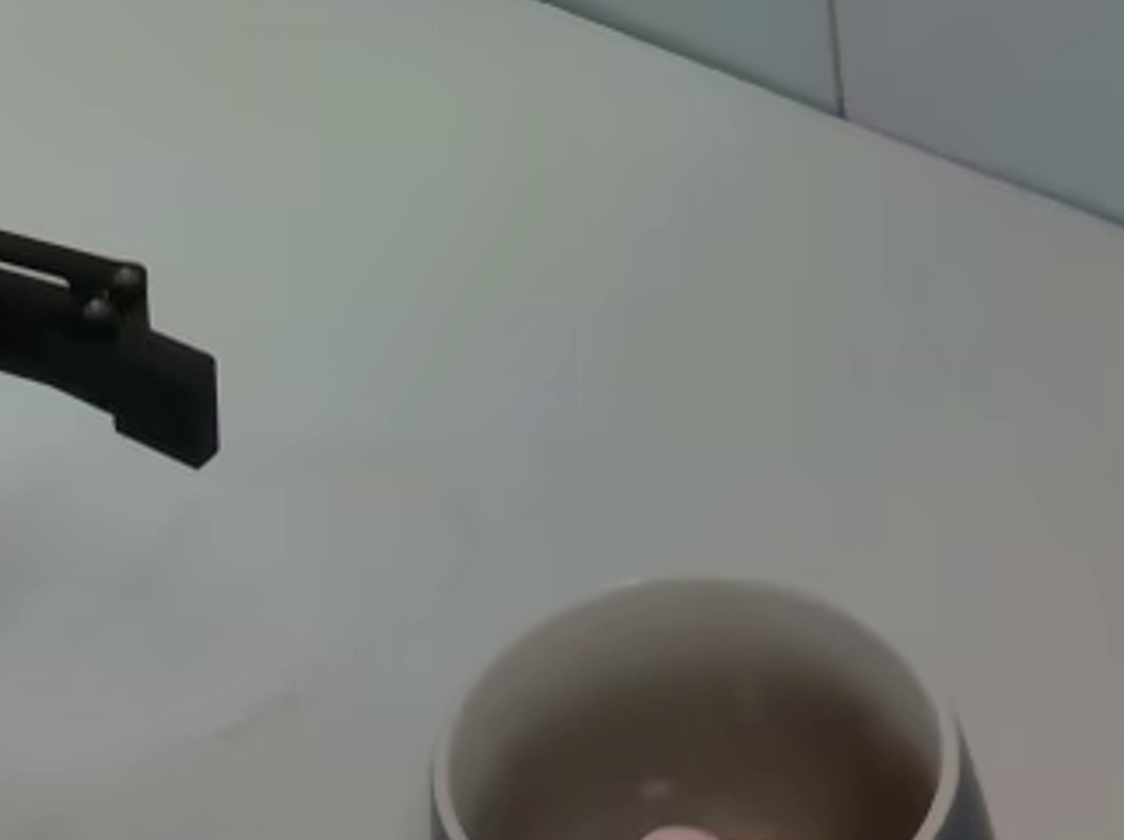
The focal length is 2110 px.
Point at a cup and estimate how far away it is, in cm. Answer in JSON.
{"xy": [730, 712], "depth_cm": 36.3}
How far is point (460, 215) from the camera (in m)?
0.644
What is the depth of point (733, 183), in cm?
63.1
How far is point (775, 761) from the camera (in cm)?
36.4
